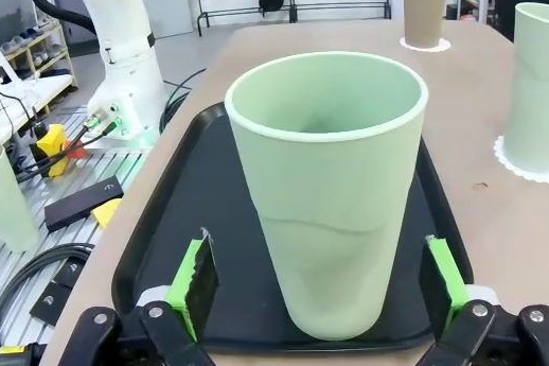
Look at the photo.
Which way must the camera pan, right or left, for the mint cup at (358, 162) to leave the frame without ever passing the middle?
Left.

A vertical line starts at the photo's centre and slides sideways. To reach a side edge without ever crossing the mint cup, which way should it slide, right or left?
Left.

